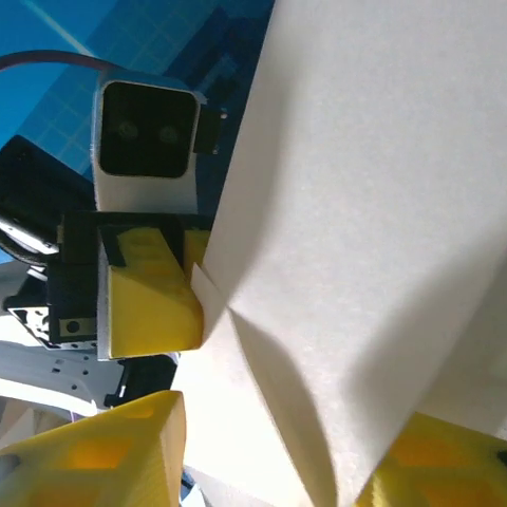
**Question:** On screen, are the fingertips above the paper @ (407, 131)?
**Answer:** no

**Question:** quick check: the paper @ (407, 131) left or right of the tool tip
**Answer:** right

